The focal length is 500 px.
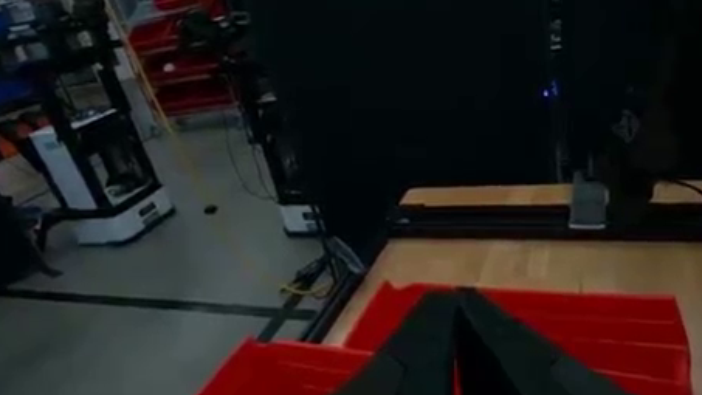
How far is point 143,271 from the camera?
3.238 metres

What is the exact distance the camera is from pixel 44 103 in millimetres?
3268

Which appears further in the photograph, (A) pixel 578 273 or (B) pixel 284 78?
(B) pixel 284 78

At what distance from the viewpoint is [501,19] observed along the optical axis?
1.234 m

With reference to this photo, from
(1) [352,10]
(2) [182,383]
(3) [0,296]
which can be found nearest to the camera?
(1) [352,10]

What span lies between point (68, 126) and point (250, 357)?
3366 mm

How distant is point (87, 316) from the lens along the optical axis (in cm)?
289.8

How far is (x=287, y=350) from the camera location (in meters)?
0.491

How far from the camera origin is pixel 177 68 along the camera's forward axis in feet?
17.814

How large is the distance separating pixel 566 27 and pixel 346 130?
66.5 cm

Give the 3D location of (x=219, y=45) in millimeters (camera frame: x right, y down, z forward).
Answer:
(-640, -747, 2586)

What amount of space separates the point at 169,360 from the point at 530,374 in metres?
2.522

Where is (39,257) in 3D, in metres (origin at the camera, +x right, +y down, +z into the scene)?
(-2.124, 0.420, 3.653)

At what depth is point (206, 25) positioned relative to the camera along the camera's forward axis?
2.526 meters

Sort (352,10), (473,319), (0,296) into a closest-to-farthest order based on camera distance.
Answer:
(473,319), (352,10), (0,296)

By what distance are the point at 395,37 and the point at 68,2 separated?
101.01 inches

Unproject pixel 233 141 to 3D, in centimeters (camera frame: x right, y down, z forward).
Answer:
(-120.5, -57.5, 540.5)

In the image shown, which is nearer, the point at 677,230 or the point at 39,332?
the point at 677,230

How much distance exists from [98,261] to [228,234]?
91.4 cm

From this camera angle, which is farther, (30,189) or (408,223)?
(30,189)

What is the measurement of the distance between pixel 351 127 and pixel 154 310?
1.831m

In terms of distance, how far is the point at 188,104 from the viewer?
219.05 inches

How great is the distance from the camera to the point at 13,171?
156.59 inches
